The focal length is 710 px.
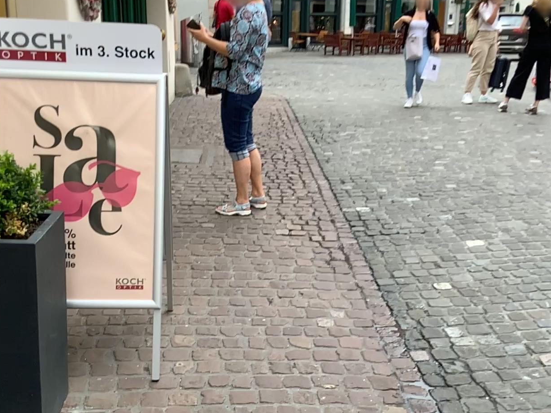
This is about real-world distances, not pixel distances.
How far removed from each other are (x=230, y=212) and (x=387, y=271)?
139cm

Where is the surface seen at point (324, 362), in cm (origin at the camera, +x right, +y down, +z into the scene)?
(20, 65, 295)

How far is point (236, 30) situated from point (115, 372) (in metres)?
2.57

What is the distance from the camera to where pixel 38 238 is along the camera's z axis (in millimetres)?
2186

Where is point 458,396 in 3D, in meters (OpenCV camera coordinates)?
(0.69, 0.72, 2.72)

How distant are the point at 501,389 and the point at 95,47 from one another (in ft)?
6.65

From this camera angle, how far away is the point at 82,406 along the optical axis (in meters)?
2.53

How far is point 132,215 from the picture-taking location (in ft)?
8.91

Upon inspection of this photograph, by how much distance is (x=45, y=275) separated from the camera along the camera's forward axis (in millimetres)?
2253

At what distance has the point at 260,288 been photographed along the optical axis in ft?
12.1

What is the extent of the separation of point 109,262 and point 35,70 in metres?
0.77

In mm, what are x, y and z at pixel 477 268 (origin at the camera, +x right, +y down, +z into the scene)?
(1127, 347, 3974)

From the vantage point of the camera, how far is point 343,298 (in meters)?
3.60

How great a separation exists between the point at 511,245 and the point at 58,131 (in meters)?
2.82

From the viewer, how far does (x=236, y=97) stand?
4725mm

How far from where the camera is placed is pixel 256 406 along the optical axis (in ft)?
8.51

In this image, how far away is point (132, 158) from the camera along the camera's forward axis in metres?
2.72
